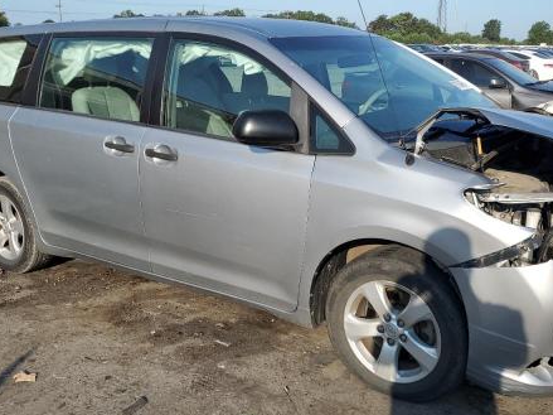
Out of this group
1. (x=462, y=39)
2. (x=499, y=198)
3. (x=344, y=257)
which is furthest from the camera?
(x=462, y=39)

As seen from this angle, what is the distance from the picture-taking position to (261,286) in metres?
3.87

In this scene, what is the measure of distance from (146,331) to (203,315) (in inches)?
15.5

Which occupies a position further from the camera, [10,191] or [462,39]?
[462,39]

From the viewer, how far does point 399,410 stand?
341cm

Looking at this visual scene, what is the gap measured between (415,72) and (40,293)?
10.1 feet

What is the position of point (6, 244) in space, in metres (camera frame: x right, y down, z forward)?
(-2.07, 0.28, 5.45)

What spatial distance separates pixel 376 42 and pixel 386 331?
209 centimetres

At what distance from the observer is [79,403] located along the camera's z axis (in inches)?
141

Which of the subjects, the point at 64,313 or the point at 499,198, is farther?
the point at 64,313

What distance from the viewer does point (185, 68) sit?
416cm

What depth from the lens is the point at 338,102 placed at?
3607mm

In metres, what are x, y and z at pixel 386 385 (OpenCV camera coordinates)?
(0.56, 0.91, 3.50)

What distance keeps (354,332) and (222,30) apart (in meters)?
1.89

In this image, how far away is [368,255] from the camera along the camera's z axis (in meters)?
3.48

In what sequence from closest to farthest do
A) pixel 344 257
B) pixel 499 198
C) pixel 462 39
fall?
pixel 499 198
pixel 344 257
pixel 462 39

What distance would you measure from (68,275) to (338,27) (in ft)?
9.14

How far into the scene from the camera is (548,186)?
375 cm

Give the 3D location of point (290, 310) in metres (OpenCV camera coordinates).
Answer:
(0.08, 0.57, 3.80)

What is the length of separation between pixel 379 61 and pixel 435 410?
218 centimetres

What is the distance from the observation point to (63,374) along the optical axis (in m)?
3.91

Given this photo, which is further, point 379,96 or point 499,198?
point 379,96

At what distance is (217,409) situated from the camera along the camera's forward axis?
3474 millimetres
